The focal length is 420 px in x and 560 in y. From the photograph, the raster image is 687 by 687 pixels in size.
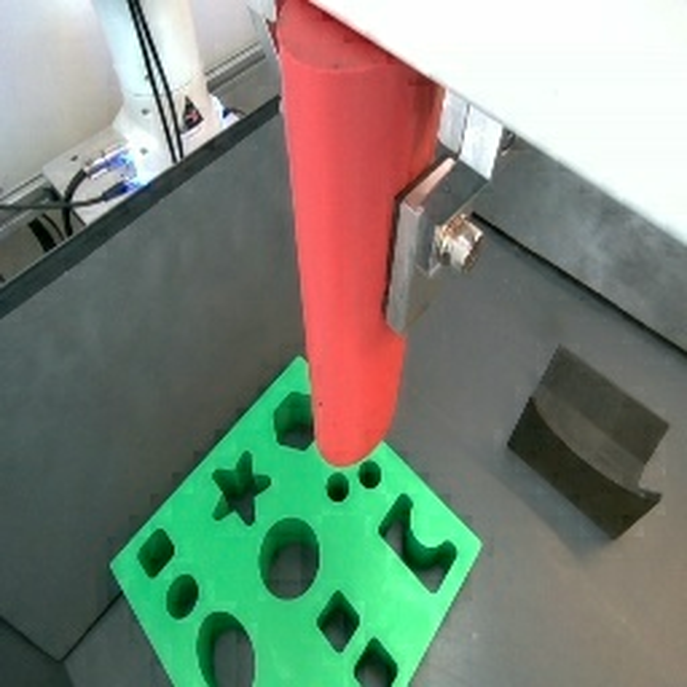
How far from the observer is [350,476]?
1.289 feet

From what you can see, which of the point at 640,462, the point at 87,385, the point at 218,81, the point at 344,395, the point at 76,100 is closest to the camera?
the point at 344,395

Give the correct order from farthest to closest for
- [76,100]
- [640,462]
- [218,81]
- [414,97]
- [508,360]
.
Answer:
[218,81]
[76,100]
[508,360]
[640,462]
[414,97]

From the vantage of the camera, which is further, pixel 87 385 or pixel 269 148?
pixel 269 148

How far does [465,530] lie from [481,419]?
0.133 metres

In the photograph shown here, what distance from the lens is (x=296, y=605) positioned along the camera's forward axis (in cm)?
34.2

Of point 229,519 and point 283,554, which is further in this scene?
point 283,554

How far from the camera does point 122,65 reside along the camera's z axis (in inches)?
19.91

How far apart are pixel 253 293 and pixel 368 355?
1.074 feet

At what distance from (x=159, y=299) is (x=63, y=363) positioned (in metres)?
0.092

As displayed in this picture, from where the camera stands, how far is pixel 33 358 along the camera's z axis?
0.352 m

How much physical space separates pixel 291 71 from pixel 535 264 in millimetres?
575

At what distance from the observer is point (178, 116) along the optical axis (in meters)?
0.553

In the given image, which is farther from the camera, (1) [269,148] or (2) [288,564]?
(1) [269,148]

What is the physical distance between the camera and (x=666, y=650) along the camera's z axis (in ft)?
1.203

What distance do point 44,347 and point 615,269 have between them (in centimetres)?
64.4

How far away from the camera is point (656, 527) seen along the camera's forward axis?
1.365 feet

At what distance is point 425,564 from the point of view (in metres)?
0.391

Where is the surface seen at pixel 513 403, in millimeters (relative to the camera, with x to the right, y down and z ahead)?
(207, 50, 485)

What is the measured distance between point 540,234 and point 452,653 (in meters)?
0.429

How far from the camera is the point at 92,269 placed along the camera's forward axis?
0.377 m

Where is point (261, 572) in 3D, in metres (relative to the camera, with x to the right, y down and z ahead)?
(-0.064, 0.148, 0.364)

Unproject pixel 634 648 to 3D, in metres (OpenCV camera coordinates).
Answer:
(0.264, 0.200, 0.368)
